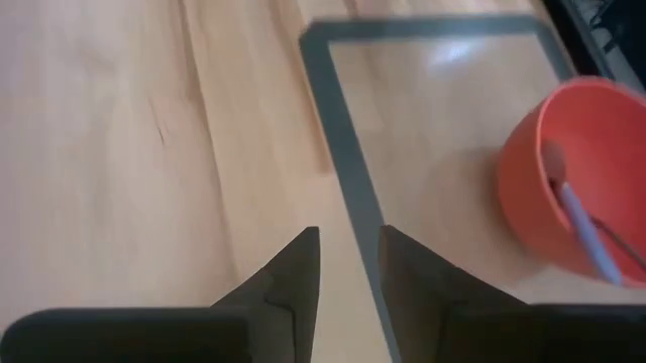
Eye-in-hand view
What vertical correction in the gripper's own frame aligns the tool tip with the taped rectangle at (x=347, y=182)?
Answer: down 28 mm
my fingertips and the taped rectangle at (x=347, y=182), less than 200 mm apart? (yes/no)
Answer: yes
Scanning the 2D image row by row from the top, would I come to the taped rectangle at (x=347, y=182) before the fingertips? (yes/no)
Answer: yes
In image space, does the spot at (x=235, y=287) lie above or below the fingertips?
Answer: below
